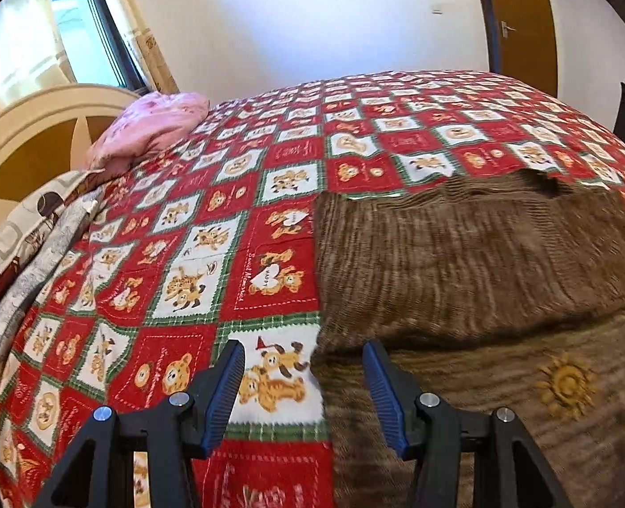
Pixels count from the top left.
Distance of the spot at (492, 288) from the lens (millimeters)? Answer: 173 mm
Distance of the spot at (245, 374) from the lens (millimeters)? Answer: 175 mm
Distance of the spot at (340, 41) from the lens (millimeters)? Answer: 1588 mm
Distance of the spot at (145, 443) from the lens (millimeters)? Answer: 55 mm
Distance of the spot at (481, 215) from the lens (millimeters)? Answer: 227 mm
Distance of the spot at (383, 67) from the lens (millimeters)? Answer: 1711 mm
